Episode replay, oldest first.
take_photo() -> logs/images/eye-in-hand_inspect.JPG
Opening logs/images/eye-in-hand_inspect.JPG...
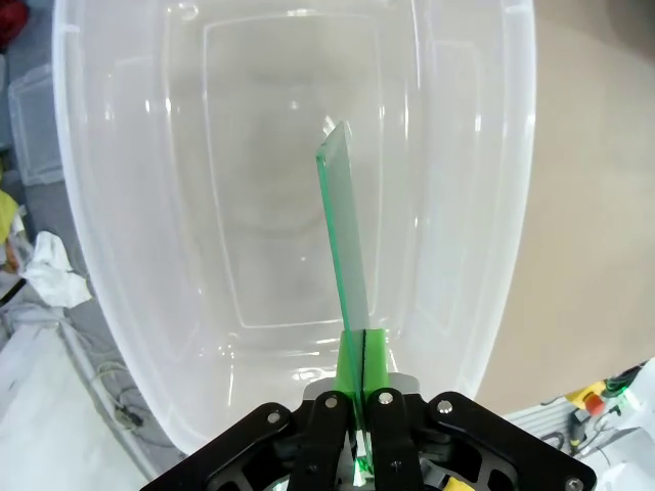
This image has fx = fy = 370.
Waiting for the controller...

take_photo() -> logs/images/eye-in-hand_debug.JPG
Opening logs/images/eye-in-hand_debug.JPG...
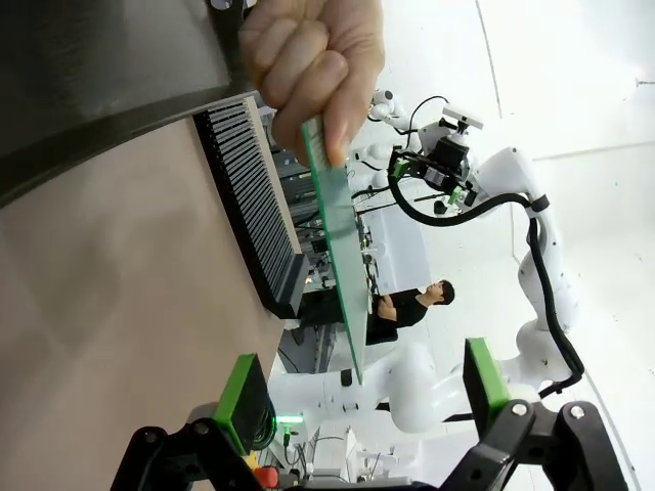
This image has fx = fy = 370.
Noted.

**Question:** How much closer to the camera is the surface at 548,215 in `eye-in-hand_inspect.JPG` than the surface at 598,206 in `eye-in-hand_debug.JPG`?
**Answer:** 371.5 centimeters

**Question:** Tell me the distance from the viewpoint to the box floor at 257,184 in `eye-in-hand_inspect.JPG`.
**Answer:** around 25.1 centimeters

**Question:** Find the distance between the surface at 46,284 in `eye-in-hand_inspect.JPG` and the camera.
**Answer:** around 118.1 centimeters

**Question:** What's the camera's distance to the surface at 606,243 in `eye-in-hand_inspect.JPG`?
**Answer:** around 31.6 centimeters

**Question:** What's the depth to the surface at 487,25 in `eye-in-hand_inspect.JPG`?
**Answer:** around 14.9 centimeters

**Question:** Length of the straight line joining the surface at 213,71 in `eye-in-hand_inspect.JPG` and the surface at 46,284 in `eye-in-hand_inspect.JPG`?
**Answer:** around 145.2 centimeters

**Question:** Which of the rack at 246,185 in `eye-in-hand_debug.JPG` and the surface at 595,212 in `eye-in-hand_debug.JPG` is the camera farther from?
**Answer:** the surface at 595,212 in `eye-in-hand_debug.JPG`

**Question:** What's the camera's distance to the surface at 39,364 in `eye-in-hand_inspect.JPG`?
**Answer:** around 111.7 centimeters

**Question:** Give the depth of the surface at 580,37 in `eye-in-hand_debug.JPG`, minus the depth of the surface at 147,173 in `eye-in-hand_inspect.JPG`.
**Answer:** 277.0 centimeters

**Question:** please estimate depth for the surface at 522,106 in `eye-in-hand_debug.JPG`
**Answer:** around 358.9 centimeters

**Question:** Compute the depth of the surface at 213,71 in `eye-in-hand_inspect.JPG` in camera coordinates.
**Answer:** around 21.3 centimeters

